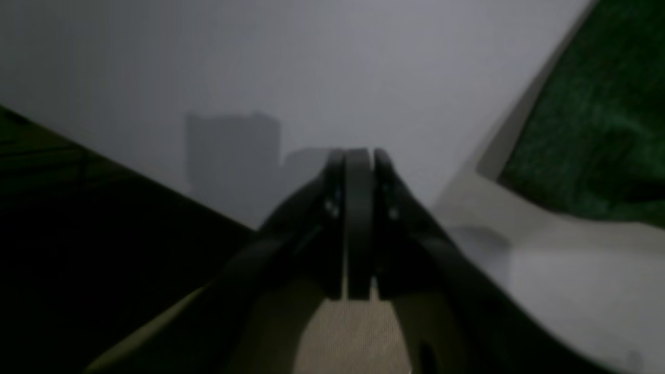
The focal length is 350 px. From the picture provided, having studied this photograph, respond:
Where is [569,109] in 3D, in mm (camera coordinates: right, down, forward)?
(84, -28, 120)

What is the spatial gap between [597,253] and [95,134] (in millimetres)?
243

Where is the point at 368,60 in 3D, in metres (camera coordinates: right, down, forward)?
(0.016, -0.053, 0.149)

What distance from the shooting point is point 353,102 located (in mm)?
154

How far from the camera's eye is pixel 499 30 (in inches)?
5.13

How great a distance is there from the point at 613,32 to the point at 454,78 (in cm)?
5.6

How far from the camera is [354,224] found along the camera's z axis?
98 mm

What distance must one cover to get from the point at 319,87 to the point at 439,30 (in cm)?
5.5

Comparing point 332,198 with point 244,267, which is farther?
point 332,198

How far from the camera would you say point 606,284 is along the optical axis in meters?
0.135

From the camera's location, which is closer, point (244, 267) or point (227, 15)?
point (244, 267)

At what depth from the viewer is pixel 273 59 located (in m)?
0.163

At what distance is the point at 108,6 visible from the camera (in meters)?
0.180

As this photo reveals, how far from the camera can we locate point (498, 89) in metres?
0.134

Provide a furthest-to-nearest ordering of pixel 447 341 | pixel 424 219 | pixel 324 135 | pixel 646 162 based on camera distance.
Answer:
pixel 324 135, pixel 646 162, pixel 424 219, pixel 447 341

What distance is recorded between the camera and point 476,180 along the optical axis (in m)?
0.144

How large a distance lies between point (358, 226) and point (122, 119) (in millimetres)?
152

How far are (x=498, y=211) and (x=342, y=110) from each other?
0.261ft

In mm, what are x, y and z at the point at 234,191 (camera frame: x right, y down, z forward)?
(-48, 2, 179)

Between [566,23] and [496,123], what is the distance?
0.042 meters

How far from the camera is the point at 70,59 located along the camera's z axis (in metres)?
0.190

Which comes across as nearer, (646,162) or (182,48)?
(646,162)

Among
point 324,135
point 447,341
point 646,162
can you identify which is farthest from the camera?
point 324,135
